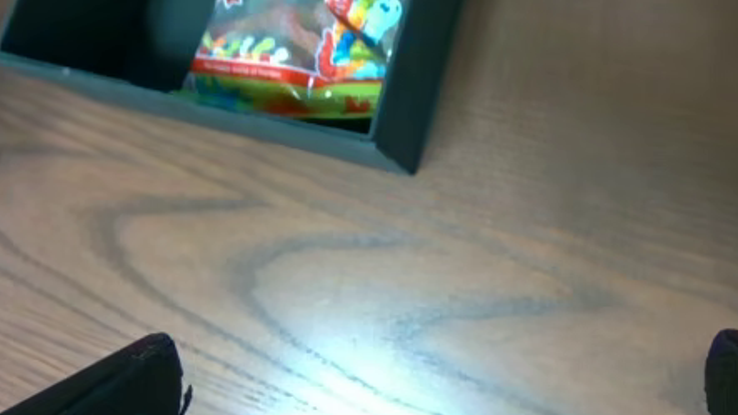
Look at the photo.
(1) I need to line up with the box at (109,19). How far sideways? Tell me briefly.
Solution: About 18.9 cm to the left.
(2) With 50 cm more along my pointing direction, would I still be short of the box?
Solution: no
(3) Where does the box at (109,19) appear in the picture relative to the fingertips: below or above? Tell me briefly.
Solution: The box at (109,19) appears above the fingertips in the picture.
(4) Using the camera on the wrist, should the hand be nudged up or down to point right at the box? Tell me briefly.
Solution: Needs to go up.
